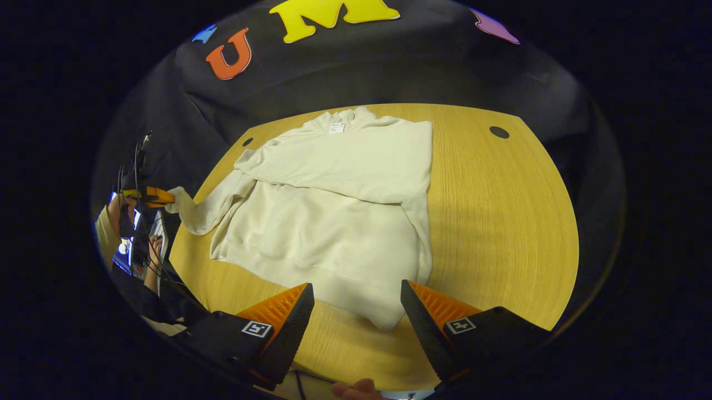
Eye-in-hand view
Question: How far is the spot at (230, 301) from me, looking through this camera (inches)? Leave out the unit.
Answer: 9.1

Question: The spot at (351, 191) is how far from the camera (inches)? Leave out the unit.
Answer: 11.2

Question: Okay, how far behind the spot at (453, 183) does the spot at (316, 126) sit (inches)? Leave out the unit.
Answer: 7.9

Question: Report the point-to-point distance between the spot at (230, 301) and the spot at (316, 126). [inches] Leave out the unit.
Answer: 21.4

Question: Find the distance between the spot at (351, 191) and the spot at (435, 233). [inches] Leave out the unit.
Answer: 5.8

